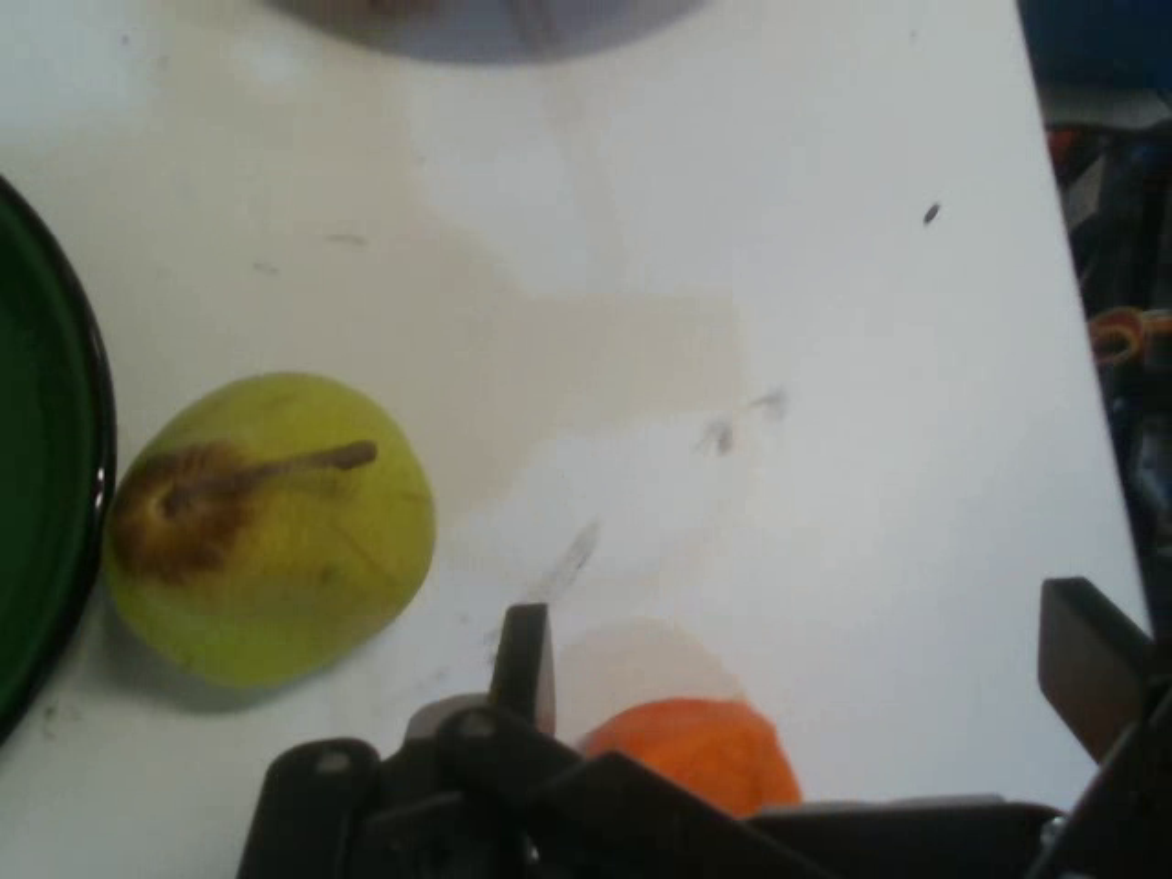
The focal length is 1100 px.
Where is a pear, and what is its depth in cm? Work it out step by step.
Position in the image: (277, 531)
Edges: (132, 632), (402, 430)
Size in the image = √((402 - 132)² + (632 - 430)²) = 337 px
True size ≈ 7.7 cm
Depth = focal length × true size / size in the image = 1100 × 7.7 / 337 = 25.1 cm
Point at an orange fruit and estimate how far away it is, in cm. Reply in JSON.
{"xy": [705, 751], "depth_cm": 26.6}
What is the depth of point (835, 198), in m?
0.36
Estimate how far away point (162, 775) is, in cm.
29.6
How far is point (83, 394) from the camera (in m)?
0.29
